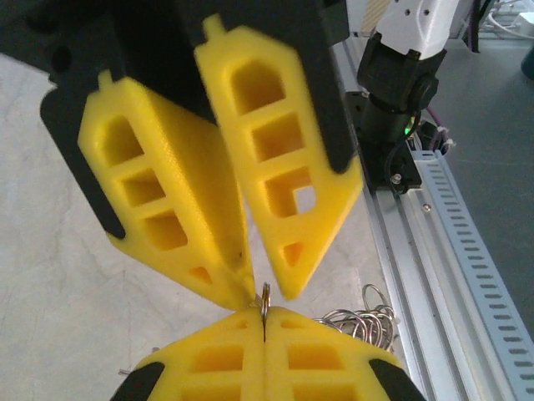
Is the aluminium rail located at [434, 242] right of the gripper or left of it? I'm going with right.
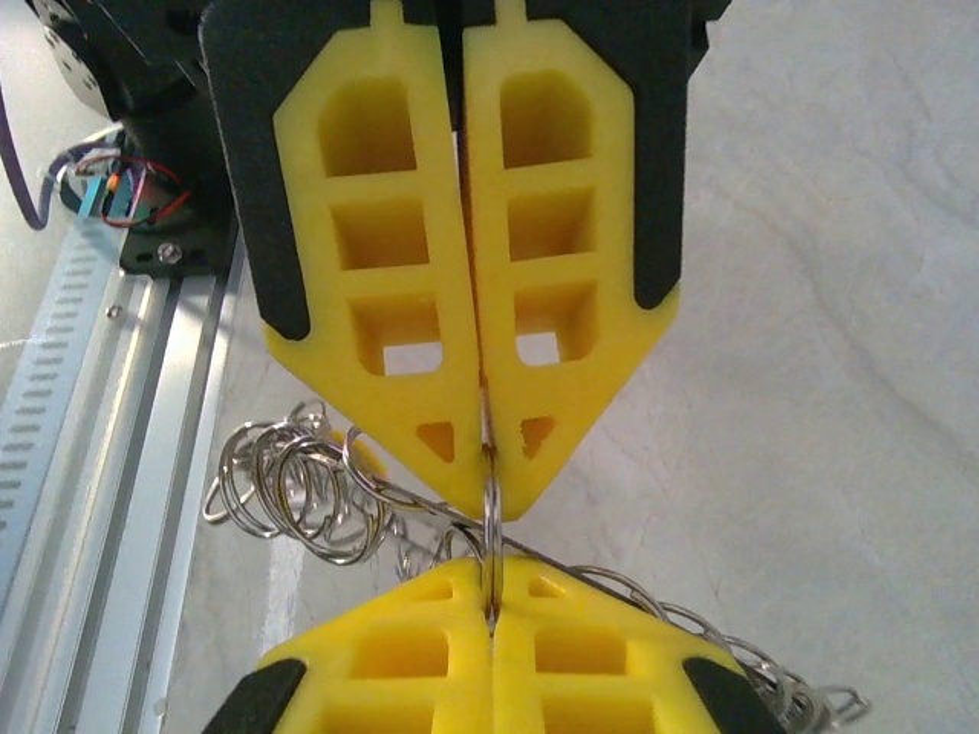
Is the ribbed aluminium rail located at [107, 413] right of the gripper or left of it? I'm going with left.
